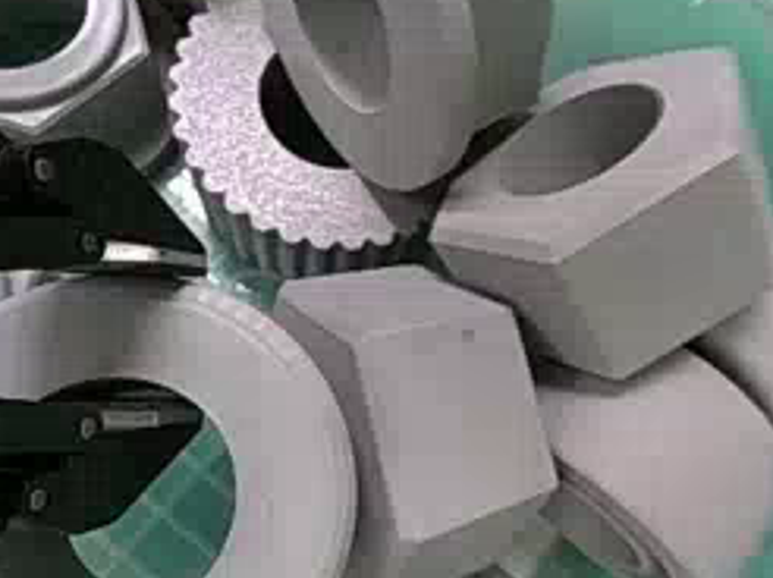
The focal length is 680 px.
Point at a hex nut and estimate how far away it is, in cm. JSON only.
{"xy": [601, 227], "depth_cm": 15.2}
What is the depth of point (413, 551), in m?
0.159
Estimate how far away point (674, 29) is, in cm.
19.7
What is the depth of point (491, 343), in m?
0.170
